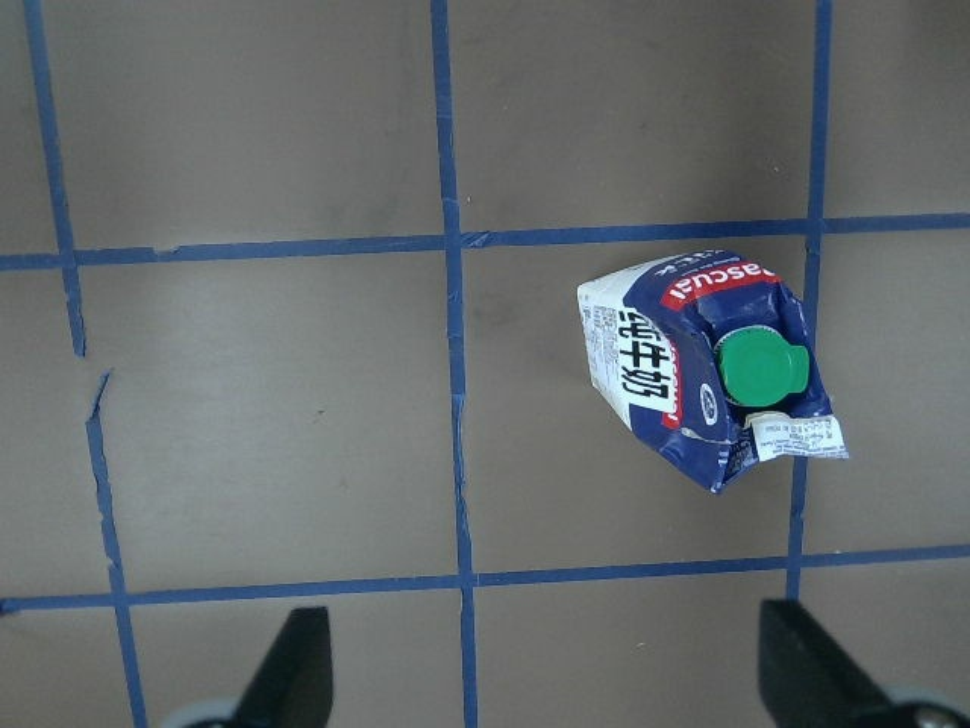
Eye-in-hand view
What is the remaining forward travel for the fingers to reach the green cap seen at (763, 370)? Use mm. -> About 125 mm along the axis.
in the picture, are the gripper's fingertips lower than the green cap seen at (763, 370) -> Yes.
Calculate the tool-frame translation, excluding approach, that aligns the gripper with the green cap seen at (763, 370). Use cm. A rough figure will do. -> Shift 10 cm right and 4 cm up.
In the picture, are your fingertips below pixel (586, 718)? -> No.
